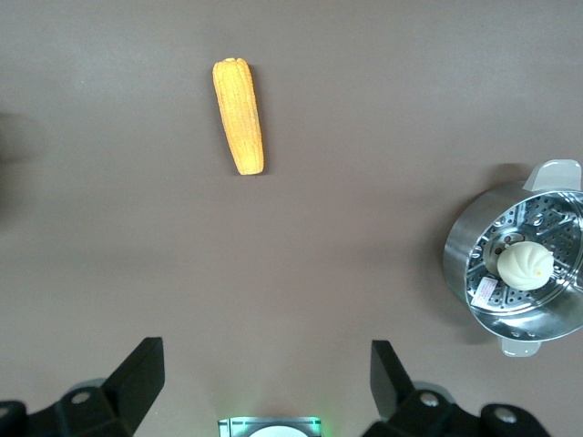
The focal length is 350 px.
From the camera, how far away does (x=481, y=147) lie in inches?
20.85

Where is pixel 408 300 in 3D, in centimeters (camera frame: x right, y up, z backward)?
(19.7, -13.9, -60.4)

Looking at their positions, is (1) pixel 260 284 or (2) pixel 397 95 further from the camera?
(1) pixel 260 284

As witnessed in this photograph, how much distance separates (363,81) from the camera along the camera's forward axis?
49.8 centimetres

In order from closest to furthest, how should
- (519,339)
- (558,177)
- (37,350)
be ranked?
(558,177), (519,339), (37,350)

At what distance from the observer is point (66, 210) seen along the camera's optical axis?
0.545 m

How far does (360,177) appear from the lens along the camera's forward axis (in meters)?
0.540

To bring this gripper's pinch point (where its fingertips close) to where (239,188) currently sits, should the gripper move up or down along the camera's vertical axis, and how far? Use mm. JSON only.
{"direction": "up", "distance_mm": 109}

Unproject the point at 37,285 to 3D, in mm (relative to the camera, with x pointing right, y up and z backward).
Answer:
(-426, -109, -581)

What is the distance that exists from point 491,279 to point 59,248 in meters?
0.714

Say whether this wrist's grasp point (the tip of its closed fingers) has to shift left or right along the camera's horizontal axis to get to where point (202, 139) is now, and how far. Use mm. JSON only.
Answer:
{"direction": "left", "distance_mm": 123}

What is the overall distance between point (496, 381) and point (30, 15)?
3.124 feet

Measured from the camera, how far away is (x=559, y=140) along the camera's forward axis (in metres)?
0.530

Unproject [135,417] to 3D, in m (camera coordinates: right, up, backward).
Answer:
(-0.056, -0.070, -0.124)

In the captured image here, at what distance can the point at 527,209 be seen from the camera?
55.1 centimetres

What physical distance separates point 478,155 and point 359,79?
0.711 ft

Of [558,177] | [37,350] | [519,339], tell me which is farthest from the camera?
[37,350]

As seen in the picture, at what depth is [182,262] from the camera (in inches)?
22.62

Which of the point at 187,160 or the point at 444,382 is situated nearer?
the point at 187,160

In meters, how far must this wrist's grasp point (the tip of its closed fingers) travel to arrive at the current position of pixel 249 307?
0.452

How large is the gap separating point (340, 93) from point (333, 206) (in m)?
0.167

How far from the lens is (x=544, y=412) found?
2.238 ft

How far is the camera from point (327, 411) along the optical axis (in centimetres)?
67.3

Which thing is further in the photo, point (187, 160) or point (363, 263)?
point (363, 263)

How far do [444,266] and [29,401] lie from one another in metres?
0.788

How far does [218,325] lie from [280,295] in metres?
0.123

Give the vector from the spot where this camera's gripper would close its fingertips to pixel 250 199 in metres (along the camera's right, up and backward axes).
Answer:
(-0.056, 0.091, -0.382)
